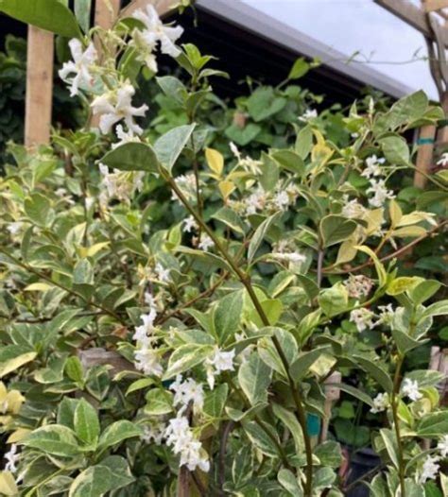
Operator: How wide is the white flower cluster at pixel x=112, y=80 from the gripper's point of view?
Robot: The real width of the white flower cluster at pixel x=112, y=80 is roughly 5.7 cm.
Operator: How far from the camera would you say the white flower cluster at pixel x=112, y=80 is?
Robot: The distance from the camera to the white flower cluster at pixel x=112, y=80 is 48.1 cm.
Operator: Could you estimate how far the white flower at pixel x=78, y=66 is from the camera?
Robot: In camera coordinates, the white flower at pixel x=78, y=66 has a depth of 47.5 cm.
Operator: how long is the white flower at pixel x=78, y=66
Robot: The object referred to as the white flower at pixel x=78, y=66 is roughly 3.0 cm long.
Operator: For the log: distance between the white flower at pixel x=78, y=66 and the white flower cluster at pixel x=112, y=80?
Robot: In the real scene, the white flower at pixel x=78, y=66 and the white flower cluster at pixel x=112, y=80 are separated by 2.0 cm, point to point.
